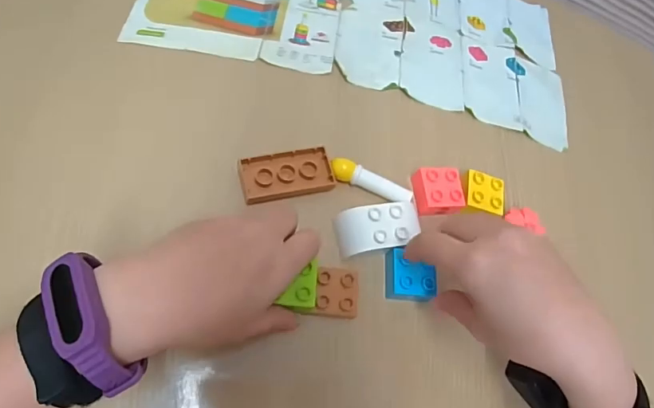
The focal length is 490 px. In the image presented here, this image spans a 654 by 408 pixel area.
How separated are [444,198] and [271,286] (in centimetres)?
16.0

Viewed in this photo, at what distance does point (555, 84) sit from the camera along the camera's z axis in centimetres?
46.0

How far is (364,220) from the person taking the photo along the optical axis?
335mm

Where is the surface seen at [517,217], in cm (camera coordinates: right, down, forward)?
(14.8, 0.6, 36.4)

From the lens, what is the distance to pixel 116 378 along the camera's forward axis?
0.637 ft

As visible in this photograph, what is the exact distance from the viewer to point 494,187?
36.7 centimetres

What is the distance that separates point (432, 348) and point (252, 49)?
27.2cm

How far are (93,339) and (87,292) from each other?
23mm

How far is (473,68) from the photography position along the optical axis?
0.44 m

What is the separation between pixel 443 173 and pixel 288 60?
15.3cm

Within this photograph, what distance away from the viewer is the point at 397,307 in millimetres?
340

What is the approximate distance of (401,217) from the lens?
33.9 cm

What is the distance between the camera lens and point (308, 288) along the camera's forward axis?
0.964 feet

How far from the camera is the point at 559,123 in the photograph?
1.446ft

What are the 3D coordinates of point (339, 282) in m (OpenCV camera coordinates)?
(0.008, 0.052, 0.322)

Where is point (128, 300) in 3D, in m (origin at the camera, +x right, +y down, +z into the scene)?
(-0.091, 0.042, 0.210)
